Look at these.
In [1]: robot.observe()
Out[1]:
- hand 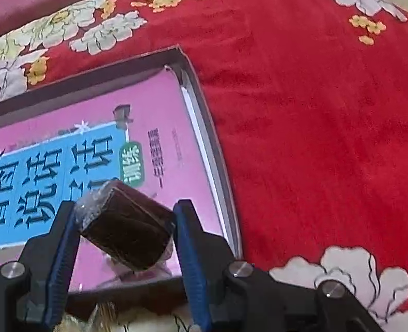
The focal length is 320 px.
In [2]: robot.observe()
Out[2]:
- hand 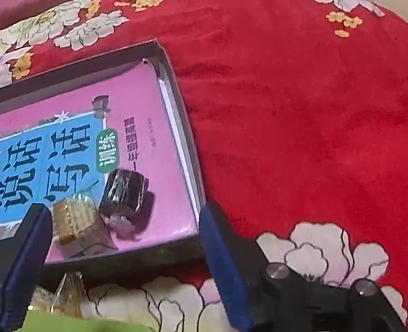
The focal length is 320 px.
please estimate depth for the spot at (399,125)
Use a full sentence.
The z-distance from the camera to the spot at (399,125) is 8.8 inches.
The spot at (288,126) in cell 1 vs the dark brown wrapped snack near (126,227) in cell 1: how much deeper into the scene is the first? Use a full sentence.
The distance from the camera to the spot at (288,126) in cell 1 minus the distance to the dark brown wrapped snack near (126,227) in cell 1 comes out to 5.5 inches.
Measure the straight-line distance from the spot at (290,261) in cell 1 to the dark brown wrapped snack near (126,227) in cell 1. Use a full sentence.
The actual distance between the spot at (290,261) in cell 1 and the dark brown wrapped snack near (126,227) in cell 1 is close to 4.4 inches.
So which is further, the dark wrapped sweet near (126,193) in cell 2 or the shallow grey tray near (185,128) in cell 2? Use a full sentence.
For the dark wrapped sweet near (126,193) in cell 2 versus the shallow grey tray near (185,128) in cell 2, the deeper object is the shallow grey tray.
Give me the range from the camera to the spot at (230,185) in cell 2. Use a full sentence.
From the lens, the spot at (230,185) in cell 2 is about 8.3 inches away.
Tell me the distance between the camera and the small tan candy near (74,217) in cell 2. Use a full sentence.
The distance between the camera and the small tan candy near (74,217) in cell 2 comes out to 7.1 inches.
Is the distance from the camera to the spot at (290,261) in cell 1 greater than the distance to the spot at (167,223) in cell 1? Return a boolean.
True
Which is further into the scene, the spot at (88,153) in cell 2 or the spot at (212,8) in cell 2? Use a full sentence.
Seen from the camera, of the spot at (88,153) in cell 2 and the spot at (212,8) in cell 2 the further one is the spot at (212,8) in cell 2.
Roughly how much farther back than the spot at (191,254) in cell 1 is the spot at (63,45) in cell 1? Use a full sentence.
The difference in camera distance, the spot at (63,45) in cell 1 minus the spot at (191,254) in cell 1, is 11.3 inches.
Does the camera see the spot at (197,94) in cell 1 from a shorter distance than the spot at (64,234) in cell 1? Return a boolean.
False
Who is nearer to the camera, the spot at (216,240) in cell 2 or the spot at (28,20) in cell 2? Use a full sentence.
Depth-wise, of the spot at (216,240) in cell 2 and the spot at (28,20) in cell 2, the nearer is the spot at (216,240) in cell 2.
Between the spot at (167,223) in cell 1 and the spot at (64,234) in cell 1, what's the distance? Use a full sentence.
The direct distance between the spot at (167,223) in cell 1 and the spot at (64,234) in cell 1 works out to 1.5 inches.
